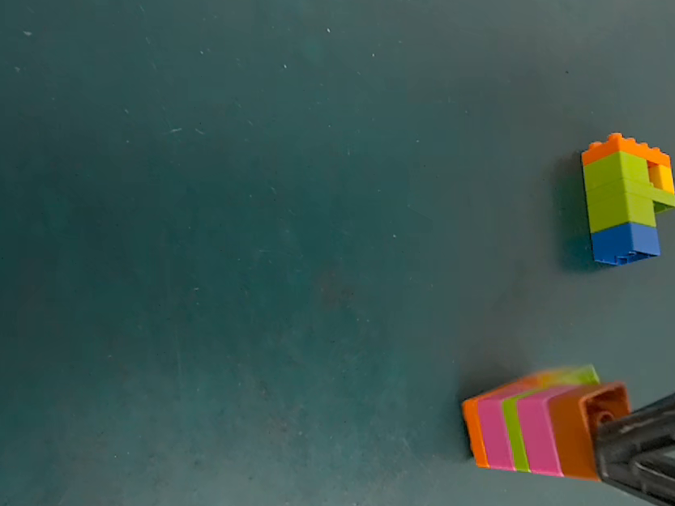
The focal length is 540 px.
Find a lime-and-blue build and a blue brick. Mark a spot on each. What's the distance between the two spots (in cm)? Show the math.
Lime-and-blue build: pixel (630, 189), depth ≈ 35.9 cm
Blue brick: pixel (630, 243), depth ≈ 34.9 cm
Difference in the image plane ≈ 3.4 cm
Depth difference = 35.9 − 34.9 = 1.0 cm
Distance = √(difference in the image plane² + depth difference²) = √(3.4² + 1.0²) = 3.5 cm
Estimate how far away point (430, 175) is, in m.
0.303
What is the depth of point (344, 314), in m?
0.255
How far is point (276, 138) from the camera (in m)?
0.254
